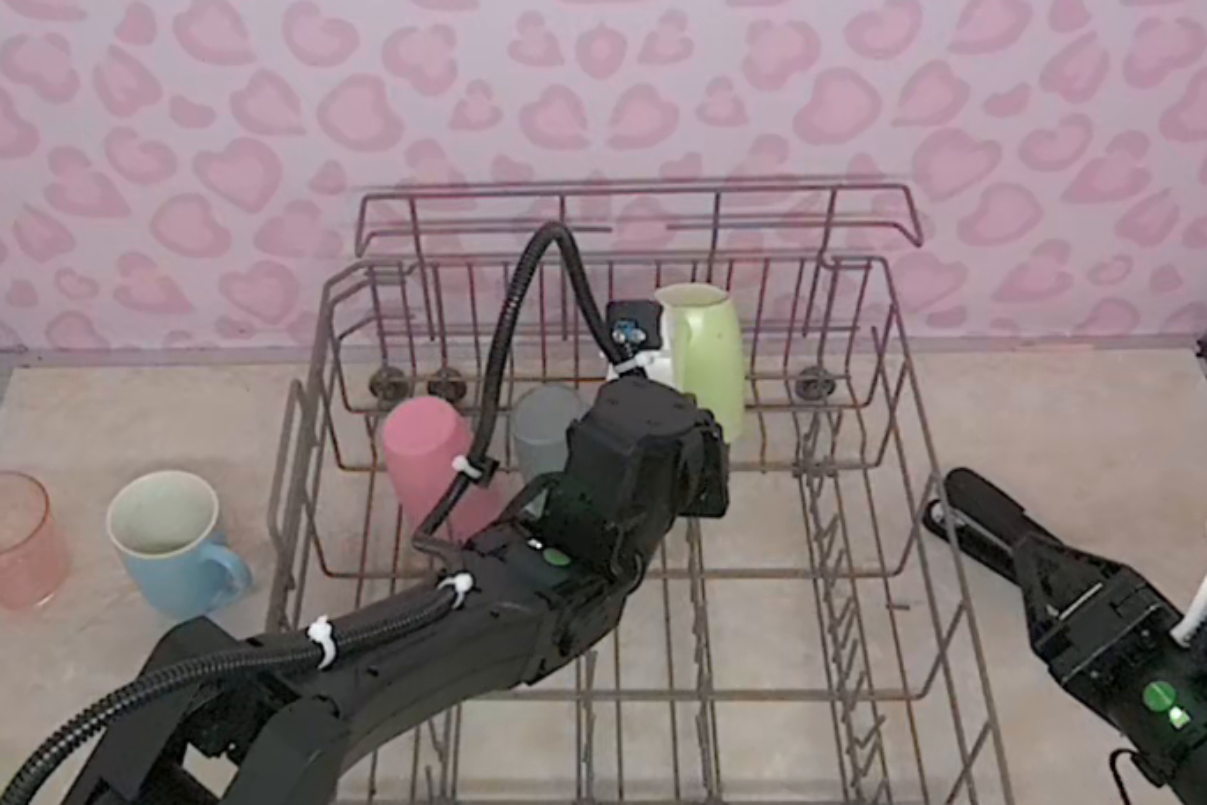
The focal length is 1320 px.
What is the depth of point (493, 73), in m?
1.053
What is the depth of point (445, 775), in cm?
91.8
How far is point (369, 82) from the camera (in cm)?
105.1
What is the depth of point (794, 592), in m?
1.063
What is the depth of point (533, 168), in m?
1.115
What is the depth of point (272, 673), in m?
0.551
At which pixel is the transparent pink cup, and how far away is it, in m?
(22, 541), 0.991 m
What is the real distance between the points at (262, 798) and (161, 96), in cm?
71.6
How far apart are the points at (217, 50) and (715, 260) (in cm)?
42.6
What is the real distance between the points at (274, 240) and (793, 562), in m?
0.527
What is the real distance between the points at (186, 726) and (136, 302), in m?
0.733
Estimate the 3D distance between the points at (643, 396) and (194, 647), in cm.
30.1
